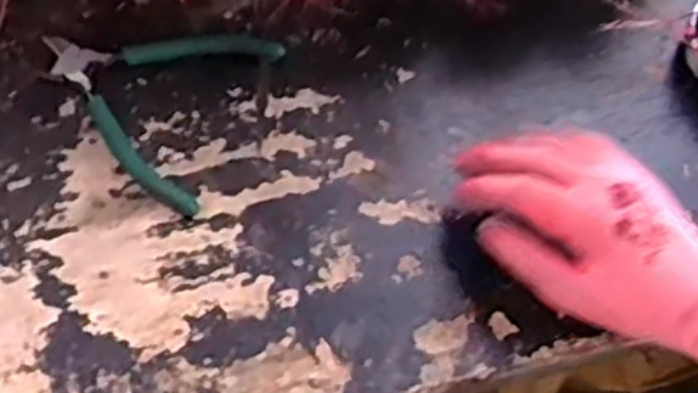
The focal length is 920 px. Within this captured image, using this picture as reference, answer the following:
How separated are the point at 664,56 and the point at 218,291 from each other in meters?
0.316

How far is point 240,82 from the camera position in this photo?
563 mm

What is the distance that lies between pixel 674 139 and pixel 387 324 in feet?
0.704

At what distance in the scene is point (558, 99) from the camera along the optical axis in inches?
22.07

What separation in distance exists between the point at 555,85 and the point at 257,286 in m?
0.223

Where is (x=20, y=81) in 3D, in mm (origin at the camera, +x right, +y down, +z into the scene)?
(-201, -71, 561)

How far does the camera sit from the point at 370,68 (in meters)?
0.577

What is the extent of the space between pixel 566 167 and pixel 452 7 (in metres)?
0.164

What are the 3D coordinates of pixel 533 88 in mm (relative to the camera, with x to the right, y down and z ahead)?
(116, -68, 568)

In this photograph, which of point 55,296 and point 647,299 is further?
point 55,296

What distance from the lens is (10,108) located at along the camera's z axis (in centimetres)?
55.3

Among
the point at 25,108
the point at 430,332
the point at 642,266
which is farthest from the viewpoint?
the point at 25,108

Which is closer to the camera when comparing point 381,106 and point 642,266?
point 642,266

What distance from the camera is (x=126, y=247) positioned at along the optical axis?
515mm

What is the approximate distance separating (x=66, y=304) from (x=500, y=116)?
10.80 inches

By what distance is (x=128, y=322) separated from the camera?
493 millimetres

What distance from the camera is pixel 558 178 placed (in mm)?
468

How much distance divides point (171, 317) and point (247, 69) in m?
0.162

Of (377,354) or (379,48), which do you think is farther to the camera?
(379,48)

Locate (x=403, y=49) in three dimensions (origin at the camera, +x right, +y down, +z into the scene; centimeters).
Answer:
(3.5, -9.4, 57.8)

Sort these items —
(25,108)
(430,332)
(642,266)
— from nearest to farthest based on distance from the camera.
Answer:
(642,266), (430,332), (25,108)

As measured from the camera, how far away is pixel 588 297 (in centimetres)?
46.3

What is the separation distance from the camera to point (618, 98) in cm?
56.7
